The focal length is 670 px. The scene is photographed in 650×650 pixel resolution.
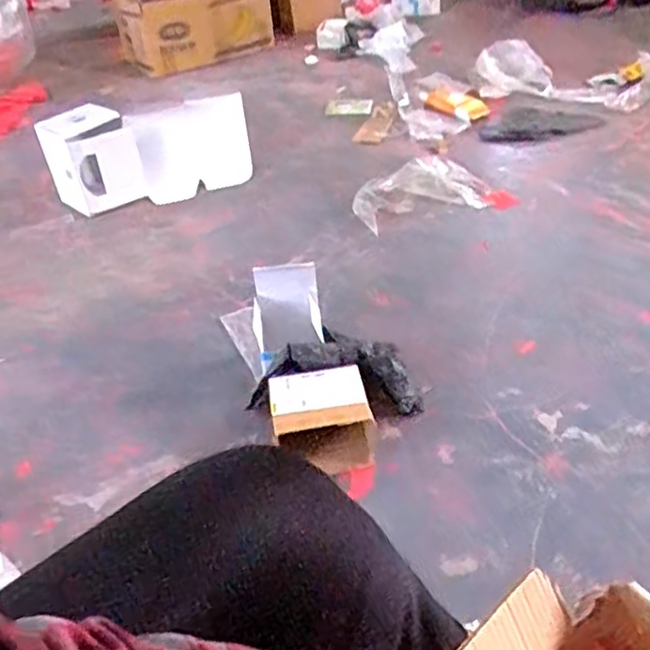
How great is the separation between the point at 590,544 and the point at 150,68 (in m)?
1.815

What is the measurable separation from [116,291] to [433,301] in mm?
623

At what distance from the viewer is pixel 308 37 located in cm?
223.0

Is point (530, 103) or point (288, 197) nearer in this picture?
point (288, 197)

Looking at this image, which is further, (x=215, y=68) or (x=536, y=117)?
(x=215, y=68)

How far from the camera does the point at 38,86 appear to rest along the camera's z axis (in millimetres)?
2218

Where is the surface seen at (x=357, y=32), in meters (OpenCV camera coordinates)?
(0.100, -0.900, 2.065)

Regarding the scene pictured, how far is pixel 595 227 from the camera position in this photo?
1.294 metres

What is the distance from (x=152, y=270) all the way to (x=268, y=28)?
1.157 meters

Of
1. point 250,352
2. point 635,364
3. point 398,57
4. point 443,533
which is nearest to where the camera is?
point 443,533

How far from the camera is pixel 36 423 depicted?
1091 mm

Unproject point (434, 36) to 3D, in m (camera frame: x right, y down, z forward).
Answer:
(0.350, -0.923, 2.146)

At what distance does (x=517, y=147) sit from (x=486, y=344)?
768 millimetres

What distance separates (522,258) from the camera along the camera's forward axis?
122.4 centimetres

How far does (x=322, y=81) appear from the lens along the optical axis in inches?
74.78

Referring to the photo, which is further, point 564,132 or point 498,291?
point 564,132

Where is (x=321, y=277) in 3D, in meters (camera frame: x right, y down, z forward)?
(-0.006, -0.084, 1.193)

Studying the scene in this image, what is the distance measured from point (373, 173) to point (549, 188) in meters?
0.383

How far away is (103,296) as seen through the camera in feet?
4.342

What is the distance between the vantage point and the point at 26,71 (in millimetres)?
2167

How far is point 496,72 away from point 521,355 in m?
1.082

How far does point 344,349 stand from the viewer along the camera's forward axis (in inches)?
38.58

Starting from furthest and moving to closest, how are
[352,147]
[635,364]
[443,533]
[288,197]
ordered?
[352,147] → [288,197] → [635,364] → [443,533]
